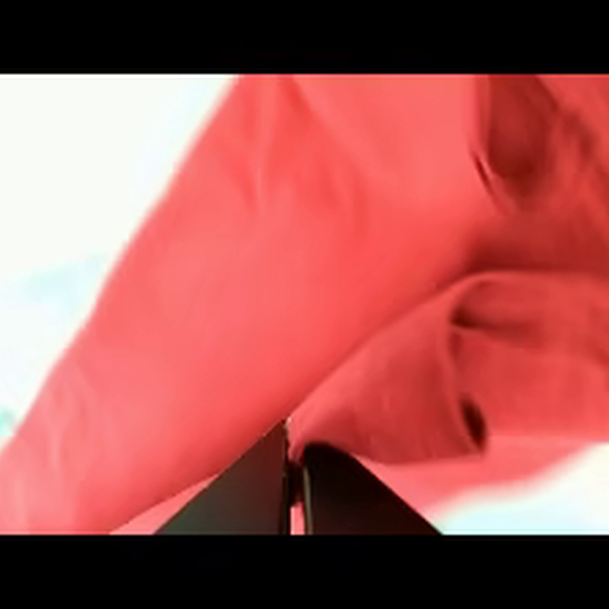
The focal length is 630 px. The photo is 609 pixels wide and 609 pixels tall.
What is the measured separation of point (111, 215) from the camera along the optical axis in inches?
14.14

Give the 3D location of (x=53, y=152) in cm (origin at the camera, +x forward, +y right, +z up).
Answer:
(37.1, -14.9, 9.1)

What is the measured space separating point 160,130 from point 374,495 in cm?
24.9

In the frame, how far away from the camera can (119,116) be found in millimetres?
332

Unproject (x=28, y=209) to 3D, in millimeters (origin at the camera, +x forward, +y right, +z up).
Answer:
(403, -179, 62)

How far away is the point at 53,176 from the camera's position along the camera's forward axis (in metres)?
0.379

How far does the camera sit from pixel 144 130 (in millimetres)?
323

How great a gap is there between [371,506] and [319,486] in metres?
0.014

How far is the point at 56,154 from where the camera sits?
1.215 ft

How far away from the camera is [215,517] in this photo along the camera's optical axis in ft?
0.351

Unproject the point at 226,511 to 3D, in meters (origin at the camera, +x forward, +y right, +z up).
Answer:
(0.110, -0.014, -0.037)

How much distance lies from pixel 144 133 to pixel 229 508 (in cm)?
25.7

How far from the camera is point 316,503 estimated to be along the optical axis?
0.119 metres

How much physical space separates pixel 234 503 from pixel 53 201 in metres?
0.324

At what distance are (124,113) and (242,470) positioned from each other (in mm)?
254

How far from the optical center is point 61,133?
0.362 m

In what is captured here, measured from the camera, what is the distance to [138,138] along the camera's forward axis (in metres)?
0.328
